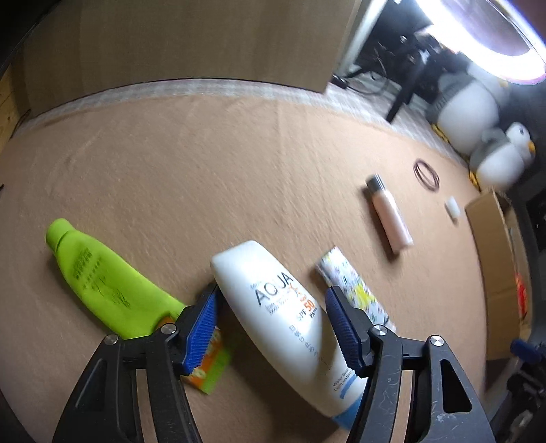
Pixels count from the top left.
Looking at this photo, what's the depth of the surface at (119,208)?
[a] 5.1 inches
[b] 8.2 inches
a
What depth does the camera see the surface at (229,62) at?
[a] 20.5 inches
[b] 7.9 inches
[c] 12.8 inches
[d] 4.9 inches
b
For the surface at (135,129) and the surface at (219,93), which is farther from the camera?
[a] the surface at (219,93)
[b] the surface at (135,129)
a
